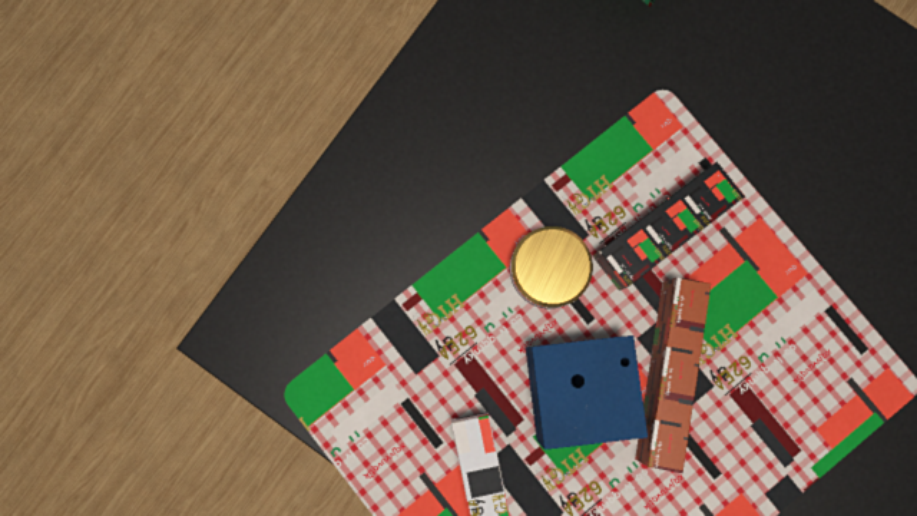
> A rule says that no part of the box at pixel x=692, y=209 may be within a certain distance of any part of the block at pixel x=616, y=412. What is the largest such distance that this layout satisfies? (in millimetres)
Roughly 49mm
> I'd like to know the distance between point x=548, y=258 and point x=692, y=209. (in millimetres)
Roughly 157mm
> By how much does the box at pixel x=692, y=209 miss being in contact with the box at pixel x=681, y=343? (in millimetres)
Roughly 21mm
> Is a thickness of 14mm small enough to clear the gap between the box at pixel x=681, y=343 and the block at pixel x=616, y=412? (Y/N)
N
